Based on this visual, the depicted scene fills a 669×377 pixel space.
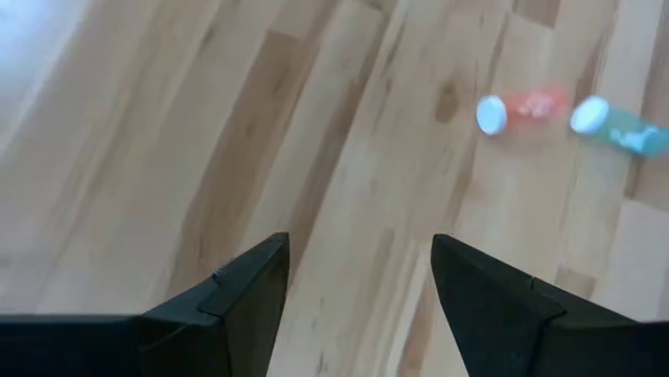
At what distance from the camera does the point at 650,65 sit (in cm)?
28.6

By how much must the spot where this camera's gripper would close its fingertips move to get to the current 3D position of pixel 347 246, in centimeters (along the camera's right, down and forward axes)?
(-0.2, 2.1, 13.6)

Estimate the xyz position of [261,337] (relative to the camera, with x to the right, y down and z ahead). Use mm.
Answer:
(-17, 34, 78)

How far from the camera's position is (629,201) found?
26.5 centimetres

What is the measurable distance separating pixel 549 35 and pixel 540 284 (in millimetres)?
295

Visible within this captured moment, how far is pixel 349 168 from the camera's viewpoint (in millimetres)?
254

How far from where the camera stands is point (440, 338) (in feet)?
0.790

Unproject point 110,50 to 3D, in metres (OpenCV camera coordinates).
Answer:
(-0.172, -0.107, 0.254)

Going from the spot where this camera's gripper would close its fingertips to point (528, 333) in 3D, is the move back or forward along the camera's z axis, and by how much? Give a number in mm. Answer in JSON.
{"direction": "back", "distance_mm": 47}

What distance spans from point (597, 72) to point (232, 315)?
346mm

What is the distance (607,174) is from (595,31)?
0.125 metres

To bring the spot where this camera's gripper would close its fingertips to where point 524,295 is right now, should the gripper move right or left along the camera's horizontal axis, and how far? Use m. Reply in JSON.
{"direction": "right", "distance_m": 0.027}

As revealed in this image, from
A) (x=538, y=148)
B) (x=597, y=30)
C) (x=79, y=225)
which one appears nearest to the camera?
(x=79, y=225)

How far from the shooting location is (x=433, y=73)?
0.270m

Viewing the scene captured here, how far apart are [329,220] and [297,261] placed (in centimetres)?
3.7

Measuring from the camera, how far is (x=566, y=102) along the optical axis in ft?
0.902

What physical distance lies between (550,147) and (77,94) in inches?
14.33

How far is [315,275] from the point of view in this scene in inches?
9.49

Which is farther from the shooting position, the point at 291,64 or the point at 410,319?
the point at 291,64

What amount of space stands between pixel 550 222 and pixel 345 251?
0.525 ft

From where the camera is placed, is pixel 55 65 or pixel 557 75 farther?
pixel 557 75

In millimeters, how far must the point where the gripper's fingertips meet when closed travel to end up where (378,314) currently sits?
149

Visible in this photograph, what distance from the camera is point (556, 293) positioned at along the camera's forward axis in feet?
0.221

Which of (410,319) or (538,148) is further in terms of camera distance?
(538,148)

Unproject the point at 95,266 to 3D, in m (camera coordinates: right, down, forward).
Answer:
(-0.166, 0.052, 0.231)

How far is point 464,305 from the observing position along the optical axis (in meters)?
0.085

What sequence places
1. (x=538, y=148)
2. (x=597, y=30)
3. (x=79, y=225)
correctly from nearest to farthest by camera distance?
(x=79, y=225) < (x=538, y=148) < (x=597, y=30)
